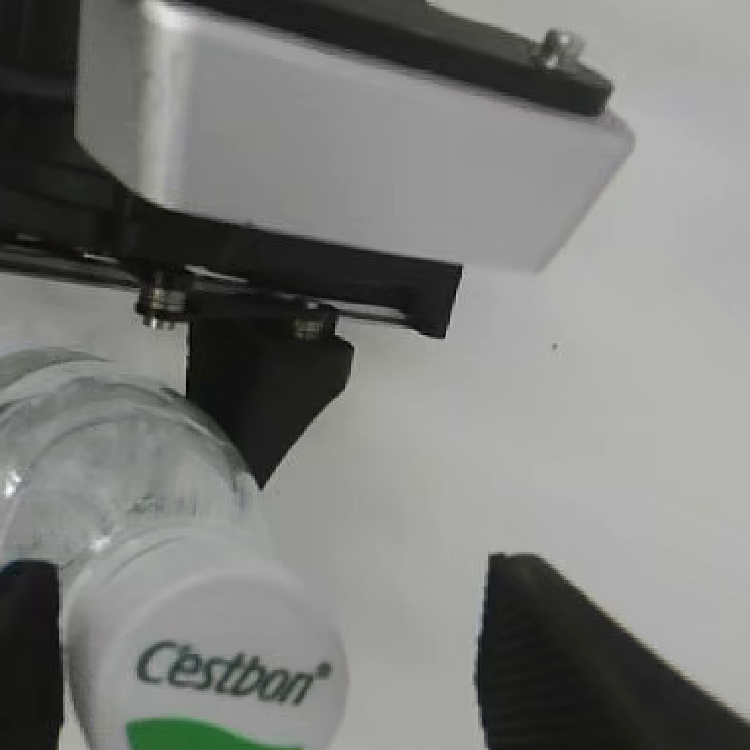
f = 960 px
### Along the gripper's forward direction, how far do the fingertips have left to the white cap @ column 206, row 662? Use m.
0.009 m

